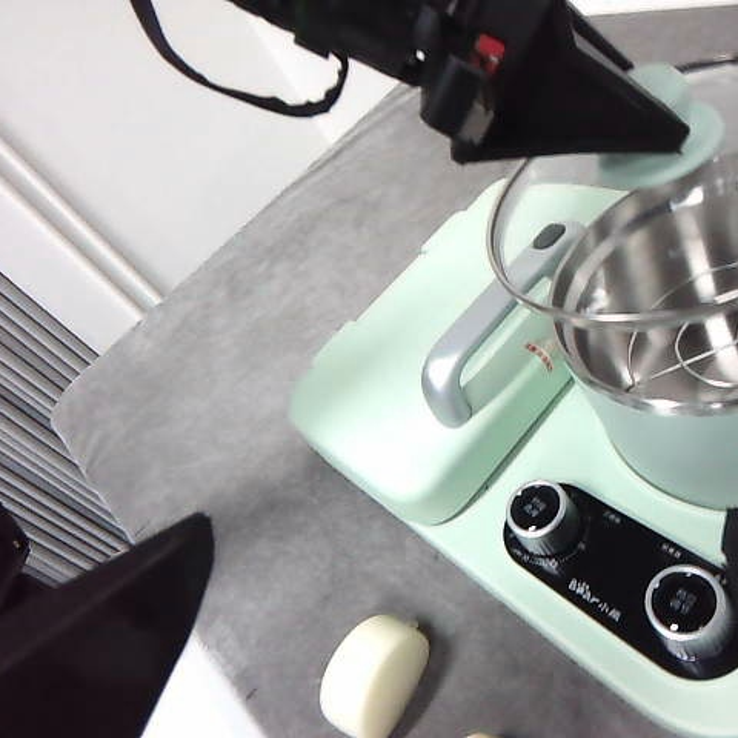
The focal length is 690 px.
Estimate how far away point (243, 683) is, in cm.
44.8
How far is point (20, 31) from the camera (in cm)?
117.5
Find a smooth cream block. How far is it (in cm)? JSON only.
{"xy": [374, 669], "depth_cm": 36.8}
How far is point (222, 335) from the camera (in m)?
0.75
